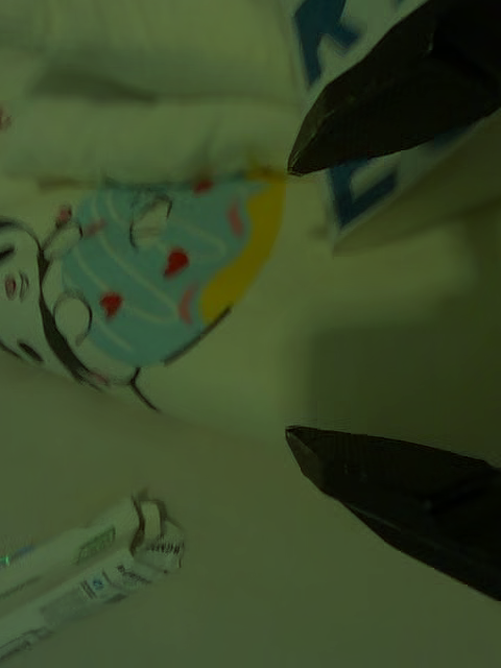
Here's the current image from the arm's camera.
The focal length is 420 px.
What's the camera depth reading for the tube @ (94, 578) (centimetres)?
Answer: 19
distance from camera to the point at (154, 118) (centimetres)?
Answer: 20
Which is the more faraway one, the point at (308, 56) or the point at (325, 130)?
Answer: point at (308, 56)
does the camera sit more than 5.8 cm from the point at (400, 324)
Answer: yep
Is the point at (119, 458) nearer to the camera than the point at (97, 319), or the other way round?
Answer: point at (97, 319)
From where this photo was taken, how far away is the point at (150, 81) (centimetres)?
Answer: 19
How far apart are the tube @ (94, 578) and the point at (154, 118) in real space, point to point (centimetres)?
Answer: 21
